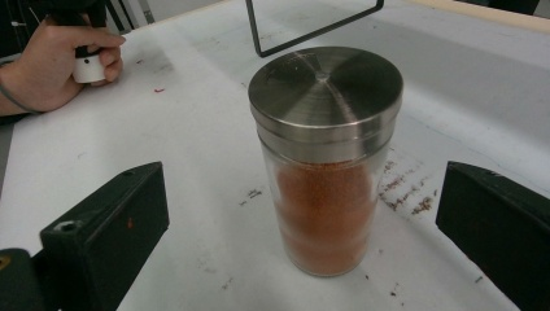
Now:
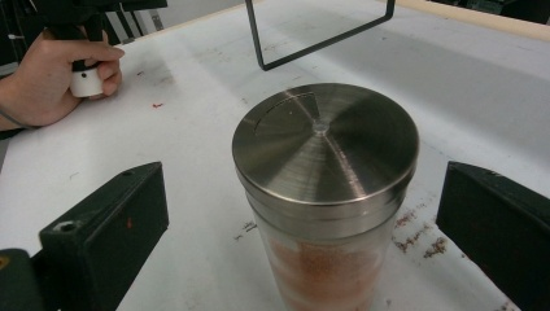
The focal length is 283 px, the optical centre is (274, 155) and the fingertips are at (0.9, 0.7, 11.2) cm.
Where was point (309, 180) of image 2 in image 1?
[314, 112]
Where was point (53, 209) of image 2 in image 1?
[65, 185]
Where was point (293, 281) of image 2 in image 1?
[298, 219]
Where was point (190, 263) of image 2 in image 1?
[198, 226]
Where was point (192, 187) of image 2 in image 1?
[197, 161]
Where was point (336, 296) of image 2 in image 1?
[335, 231]
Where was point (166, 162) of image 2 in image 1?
[170, 142]
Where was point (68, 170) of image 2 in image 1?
[75, 150]
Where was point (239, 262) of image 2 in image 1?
[245, 223]
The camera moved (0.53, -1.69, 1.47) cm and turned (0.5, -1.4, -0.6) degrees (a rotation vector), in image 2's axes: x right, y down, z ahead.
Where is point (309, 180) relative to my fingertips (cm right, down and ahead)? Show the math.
Same point in image 1: (314, 112)
Lens distortion: small
Without the rotation = (314, 112) rotated by (-0.5, 1.4, 0.6) degrees = (321, 115)
Parallax in y = 115 − 180 = -65 px
Pixels from centre = 115 − 155 = -40 px
Depth = (focal length × move down − pixels from centre × move ahead) ÷ parallax = (283 × (-1.69) − (-40) × 1.47) ÷ (-65) = (-478.27 − (-58.8)) ÷ (-65) = -419.47 ÷ (-65) = 6.5 cm
Right of the camera = (x − centre x) × depth ÷ focal length = (309 − 274) × 6.5 ÷ 283 = 0.8 cm
Down from the camera = (y − centre y) × depth ÷ focal length = (180 − 155) × 6.5 ÷ 283 = 0.6 cm
Offset = (right, down, depth) − fingertips = (0.8, 0.6, 6.5) − (0.9, 0.7, 11.2) = (-0.1, -0.1, -4.7) cm
Would the fingertips close on that exact spot? maybe
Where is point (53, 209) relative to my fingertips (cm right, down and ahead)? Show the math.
Same point in image 1: (65, 185)
Lens distortion: small
Without the rotation = (65, 185) rotated by (-0.5, 1.4, 0.6) degrees = (75, 185)
Parallax in y = 185 − 209 = -24 px
Pixels from centre = 185 − 155 = 30 px
Depth = (focal length × move down − pixels from centre × move ahead) ÷ parallax = (283 × (-1.69) − 30 × 1.47) ÷ (-24) = (-478.27 − 44.1) ÷ (-24) = -522.37 ÷ (-24) = 21.8 cm
Right of the camera ≈ -17.2 cm
Down from the camera ≈ 4.2 cm
Offset = (right, down, depth) − fingertips = (-17.2, 4.2, 21.8) − (0.9, 0.7, 11.2) = (-18.1, 3.5, 10.6) cm
Would the fingertips close on that exact spot? no
